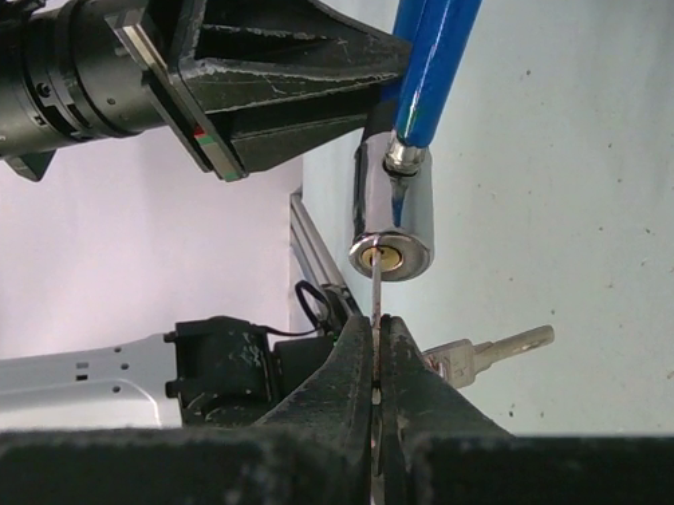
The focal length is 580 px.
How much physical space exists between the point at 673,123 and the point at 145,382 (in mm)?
386

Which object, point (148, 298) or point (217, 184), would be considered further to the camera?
point (148, 298)

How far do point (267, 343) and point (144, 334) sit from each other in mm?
370

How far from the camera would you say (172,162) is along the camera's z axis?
0.703m

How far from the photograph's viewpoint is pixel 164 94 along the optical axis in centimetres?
21.2

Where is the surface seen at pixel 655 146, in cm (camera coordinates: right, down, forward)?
(9.5, -3.2, 16.5)

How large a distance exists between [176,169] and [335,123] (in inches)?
20.75

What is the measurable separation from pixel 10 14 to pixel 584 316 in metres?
0.254

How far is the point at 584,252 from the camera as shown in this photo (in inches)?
7.86

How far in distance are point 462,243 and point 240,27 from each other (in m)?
0.149

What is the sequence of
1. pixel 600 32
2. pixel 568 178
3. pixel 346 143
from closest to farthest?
pixel 600 32 < pixel 568 178 < pixel 346 143

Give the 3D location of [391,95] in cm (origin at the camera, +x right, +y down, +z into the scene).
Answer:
(1.9, -5.4, 19.9)

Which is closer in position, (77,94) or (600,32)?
(600,32)

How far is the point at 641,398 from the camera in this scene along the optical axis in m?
0.176

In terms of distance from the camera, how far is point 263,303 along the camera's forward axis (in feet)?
2.729

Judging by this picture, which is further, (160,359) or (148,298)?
(148,298)

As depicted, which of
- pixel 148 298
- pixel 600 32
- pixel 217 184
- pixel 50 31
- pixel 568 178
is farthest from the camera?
pixel 148 298

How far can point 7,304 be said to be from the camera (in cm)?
73.1

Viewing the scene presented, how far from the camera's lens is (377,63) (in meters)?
0.199

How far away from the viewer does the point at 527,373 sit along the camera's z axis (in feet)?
0.793

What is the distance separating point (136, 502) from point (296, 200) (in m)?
0.709

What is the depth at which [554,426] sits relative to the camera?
0.224 meters

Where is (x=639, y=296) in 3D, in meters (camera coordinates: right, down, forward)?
(0.096, 0.014, 0.175)
